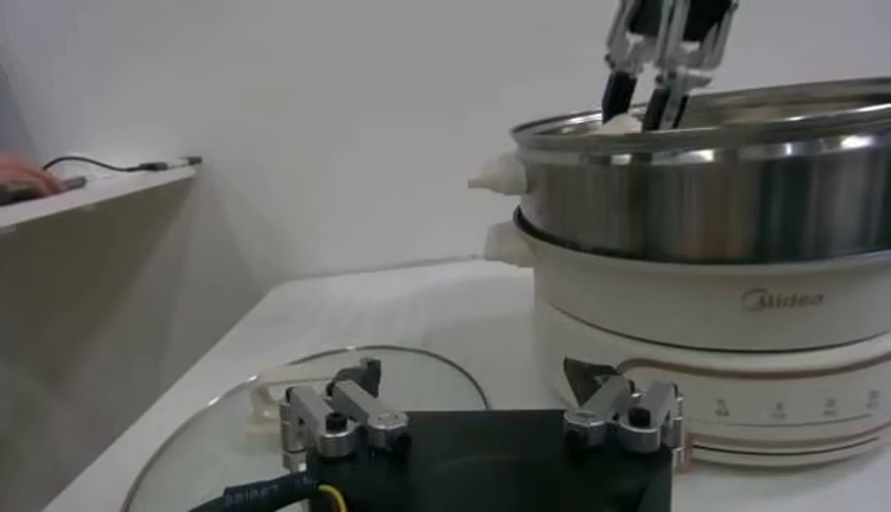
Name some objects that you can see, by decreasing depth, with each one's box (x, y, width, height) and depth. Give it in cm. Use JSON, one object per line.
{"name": "white electric cooker", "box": [486, 223, 405, 243], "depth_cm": 25.9}
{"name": "stainless steel steamer pot", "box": [512, 78, 379, 186], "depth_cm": 22.6}

